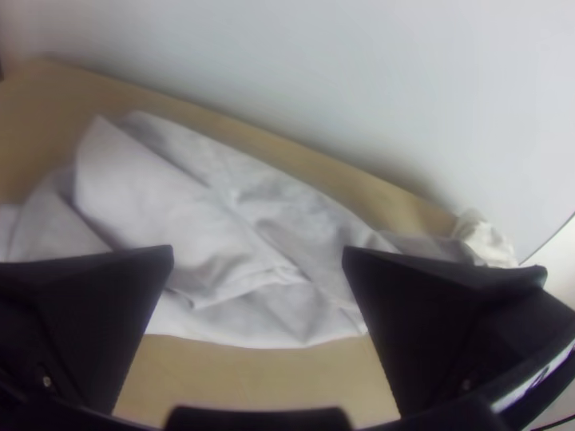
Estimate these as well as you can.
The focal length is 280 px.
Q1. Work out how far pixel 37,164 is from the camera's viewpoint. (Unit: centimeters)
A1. Around 26.1cm.

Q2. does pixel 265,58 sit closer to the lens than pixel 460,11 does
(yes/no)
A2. No.

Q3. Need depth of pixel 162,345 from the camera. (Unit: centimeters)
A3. About 20.5cm.

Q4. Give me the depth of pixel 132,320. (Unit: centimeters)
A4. 7.2cm from the camera.

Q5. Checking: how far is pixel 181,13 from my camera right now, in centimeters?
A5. It's 39.8cm away.

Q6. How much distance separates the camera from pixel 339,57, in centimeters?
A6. About 40.8cm.

